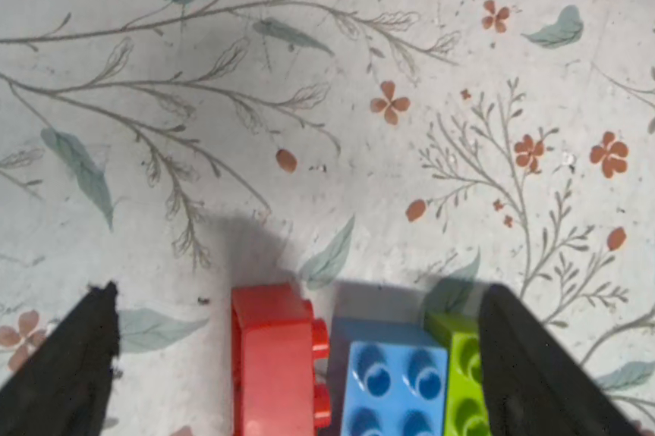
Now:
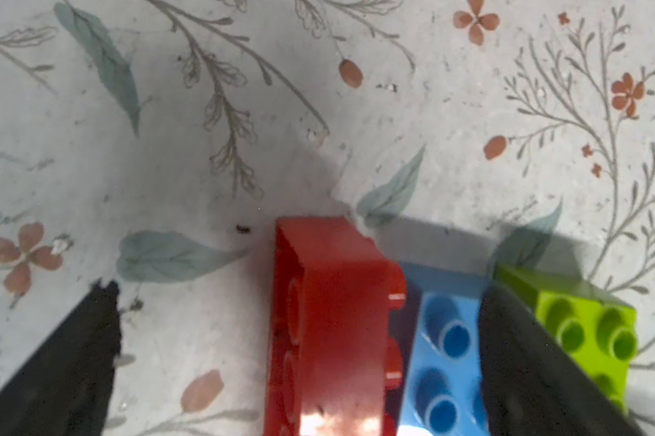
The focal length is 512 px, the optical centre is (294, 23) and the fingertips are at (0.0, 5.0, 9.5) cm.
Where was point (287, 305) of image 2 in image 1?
[232, 362]
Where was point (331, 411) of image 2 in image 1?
out of view
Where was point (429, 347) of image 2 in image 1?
[359, 389]
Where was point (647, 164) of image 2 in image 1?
[553, 212]
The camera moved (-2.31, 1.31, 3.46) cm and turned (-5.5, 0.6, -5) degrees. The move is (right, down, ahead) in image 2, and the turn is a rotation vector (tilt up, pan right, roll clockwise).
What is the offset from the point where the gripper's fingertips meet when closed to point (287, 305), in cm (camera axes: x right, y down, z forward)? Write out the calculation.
Match in image 1: (232, 362)
Lens distortion: small
With the camera's turn undone = (232, 362) rotated by (5.5, -0.6, 5) degrees = (204, 289)
Shift in x = 204 - 287 = -83 px
Pixels from centre = 204 - 294 = -90 px
Depth = (focal length × move right - pixels from centre × move ahead) / shift = (512 × (-2.31) - (-90) × 3.46) / (-83) = (-1182.72 - (-311.4)) / (-83) = -871.32 / (-83) = 10.5 cm
Right of the camera ≈ -0.1 cm
Down from the camera ≈ 5.4 cm
From the fingertips = (right, down, depth) - fingertips = (-0.1, 5.4, 10.5) - (0.0, 5.0, 9.5) = (-0.1, 0.4, 1.0) cm
Between the fingers? maybe
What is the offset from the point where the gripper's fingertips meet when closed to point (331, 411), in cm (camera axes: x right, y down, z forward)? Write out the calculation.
Match in image 1: out of view, so can't triangulate
Depth by eye ≈ 10.4 cm
Right of the camera ≈ 0.8 cm
Down from the camera ≈ 7.4 cm
From the fingertips = (right, down, depth) - fingertips = (0.8, 7.4, 10.4) - (0.0, 5.0, 9.5) = (0.8, 2.4, 0.9) cm
Between the fingers? no
